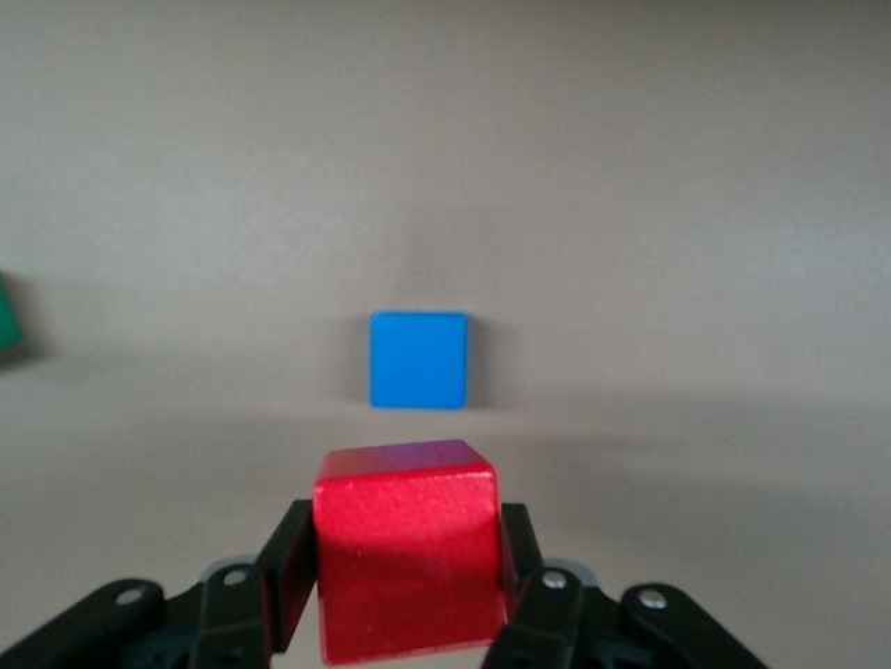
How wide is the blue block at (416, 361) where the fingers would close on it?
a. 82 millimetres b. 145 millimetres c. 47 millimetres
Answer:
c
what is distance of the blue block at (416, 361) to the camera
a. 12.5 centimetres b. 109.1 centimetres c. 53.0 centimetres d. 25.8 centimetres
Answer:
d
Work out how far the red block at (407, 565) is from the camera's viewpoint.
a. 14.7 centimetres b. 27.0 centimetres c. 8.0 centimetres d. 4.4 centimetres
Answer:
a
